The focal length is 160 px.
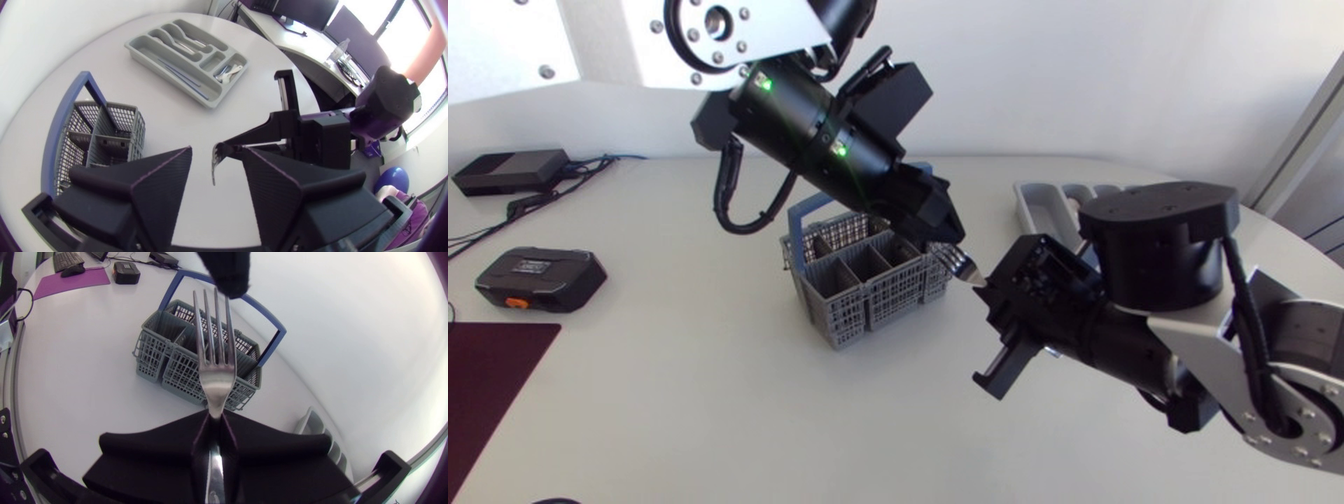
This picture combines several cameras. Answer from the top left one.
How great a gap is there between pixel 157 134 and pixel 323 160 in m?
0.342

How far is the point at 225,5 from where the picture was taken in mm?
1169

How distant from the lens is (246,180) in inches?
14.06

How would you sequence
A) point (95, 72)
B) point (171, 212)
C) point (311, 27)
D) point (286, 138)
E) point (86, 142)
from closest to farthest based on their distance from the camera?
point (171, 212), point (286, 138), point (86, 142), point (95, 72), point (311, 27)

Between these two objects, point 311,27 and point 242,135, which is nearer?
point 242,135

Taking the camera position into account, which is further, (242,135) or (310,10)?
(310,10)

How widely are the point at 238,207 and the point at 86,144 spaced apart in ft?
1.148

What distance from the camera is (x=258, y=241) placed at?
27.9 centimetres

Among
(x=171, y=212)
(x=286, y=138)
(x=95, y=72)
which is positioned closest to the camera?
(x=171, y=212)

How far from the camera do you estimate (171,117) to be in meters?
0.391

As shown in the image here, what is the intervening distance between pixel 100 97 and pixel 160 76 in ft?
0.807

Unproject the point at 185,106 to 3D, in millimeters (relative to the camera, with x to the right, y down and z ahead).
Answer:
(-85, -20, 420)

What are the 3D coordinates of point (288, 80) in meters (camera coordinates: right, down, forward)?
(0.079, -0.038, 0.160)

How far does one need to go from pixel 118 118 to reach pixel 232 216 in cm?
32.1

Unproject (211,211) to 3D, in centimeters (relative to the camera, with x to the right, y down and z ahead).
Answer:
(-1.2, 21.0, 29.9)

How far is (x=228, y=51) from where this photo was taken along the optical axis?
54.1 cm

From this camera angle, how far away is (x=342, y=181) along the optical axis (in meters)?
0.037

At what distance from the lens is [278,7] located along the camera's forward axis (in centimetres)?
88.7

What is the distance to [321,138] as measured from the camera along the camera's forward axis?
99mm

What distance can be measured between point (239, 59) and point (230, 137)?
0.314 metres

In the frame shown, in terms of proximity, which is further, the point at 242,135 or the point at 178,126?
the point at 178,126

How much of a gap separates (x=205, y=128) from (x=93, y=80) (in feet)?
0.935

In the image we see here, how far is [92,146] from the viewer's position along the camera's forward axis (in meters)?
0.194
